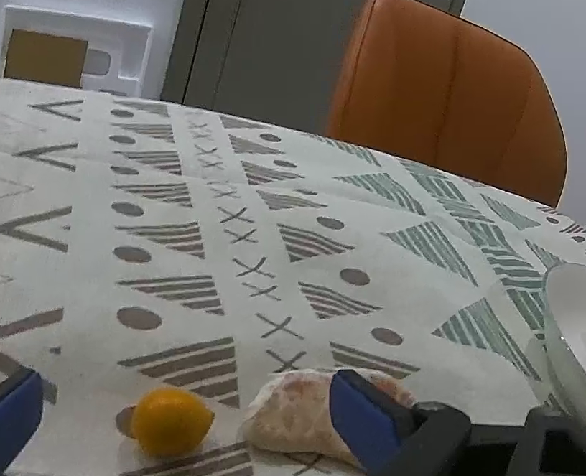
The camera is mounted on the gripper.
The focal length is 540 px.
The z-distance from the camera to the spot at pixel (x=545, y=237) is 48.9 cm.
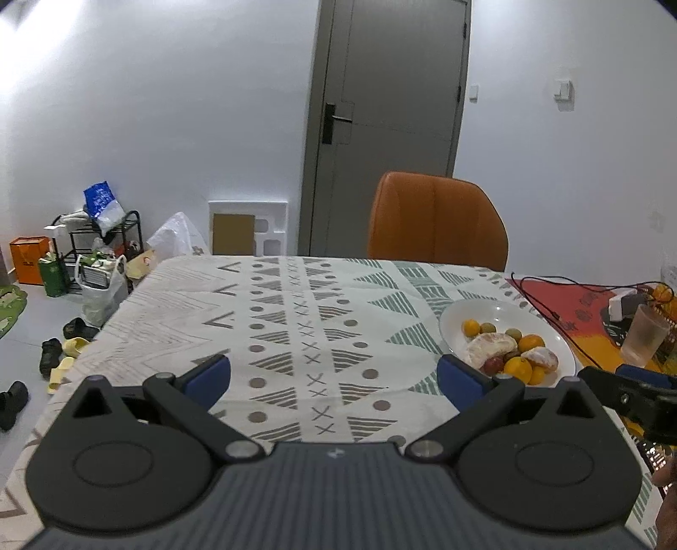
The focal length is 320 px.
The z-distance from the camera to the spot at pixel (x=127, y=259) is 152.0 cm.
